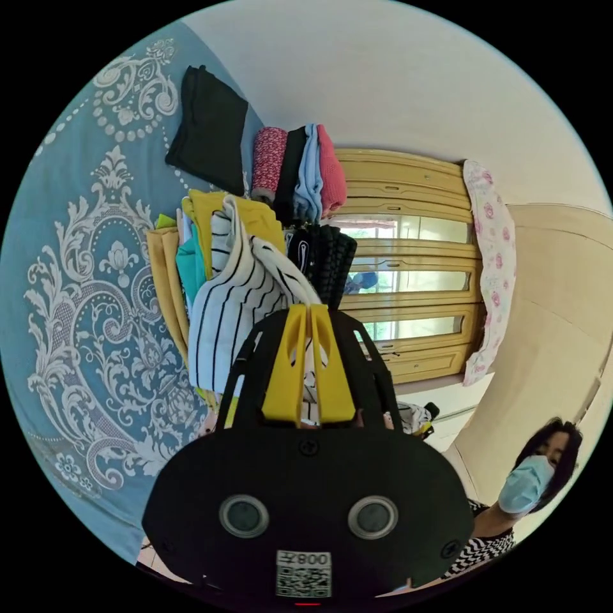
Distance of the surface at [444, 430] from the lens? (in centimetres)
Close to 173.2 centimetres.
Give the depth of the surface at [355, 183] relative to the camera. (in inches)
Depth: 40.8 inches.
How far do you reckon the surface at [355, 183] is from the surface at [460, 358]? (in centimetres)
Best guess: 201.4 centimetres.
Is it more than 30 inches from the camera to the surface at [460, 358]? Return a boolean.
True
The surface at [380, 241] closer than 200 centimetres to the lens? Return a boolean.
True
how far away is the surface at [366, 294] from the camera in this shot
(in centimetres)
Somewhere near 136.6 centimetres.
